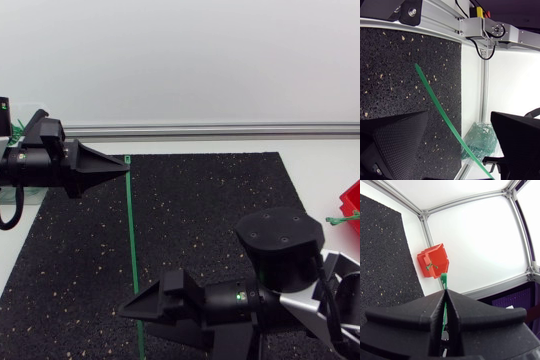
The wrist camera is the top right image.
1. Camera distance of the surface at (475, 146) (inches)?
17 in.
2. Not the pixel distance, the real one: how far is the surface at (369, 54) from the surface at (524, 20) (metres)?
2.93 m.
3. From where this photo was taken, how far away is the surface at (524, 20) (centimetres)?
182 cm.
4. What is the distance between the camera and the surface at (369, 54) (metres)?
0.12 m.
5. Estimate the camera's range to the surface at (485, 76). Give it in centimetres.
69 cm.
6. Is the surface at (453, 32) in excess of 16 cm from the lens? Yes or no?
Yes.
